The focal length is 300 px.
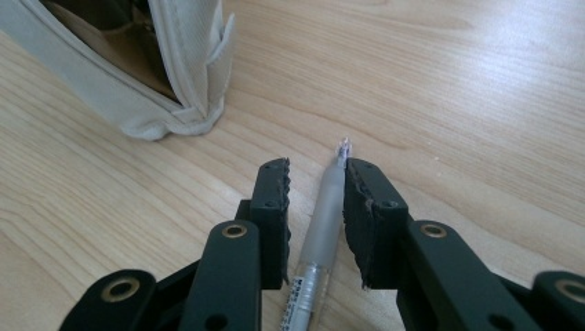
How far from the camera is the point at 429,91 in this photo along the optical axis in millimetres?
146

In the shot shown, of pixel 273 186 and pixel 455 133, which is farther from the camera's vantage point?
pixel 455 133

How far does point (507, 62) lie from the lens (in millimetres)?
153

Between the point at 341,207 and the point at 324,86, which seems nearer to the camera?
the point at 341,207

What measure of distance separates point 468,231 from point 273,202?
0.083 m

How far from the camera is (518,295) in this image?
59 mm

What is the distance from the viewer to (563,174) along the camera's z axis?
0.122m

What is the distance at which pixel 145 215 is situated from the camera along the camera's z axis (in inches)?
4.80

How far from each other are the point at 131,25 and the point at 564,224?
0.166 m

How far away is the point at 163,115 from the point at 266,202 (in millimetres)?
74

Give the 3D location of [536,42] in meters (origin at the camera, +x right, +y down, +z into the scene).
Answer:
(0.130, -0.066, 0.159)

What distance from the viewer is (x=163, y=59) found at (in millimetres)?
97

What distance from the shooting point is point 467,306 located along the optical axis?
0.048 metres

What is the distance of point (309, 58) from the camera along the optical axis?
160 mm

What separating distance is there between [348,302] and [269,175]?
53 mm

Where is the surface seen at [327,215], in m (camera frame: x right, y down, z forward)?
(0.013, 0.018, 0.109)

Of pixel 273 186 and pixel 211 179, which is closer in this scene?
pixel 273 186

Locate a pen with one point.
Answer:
[324,222]
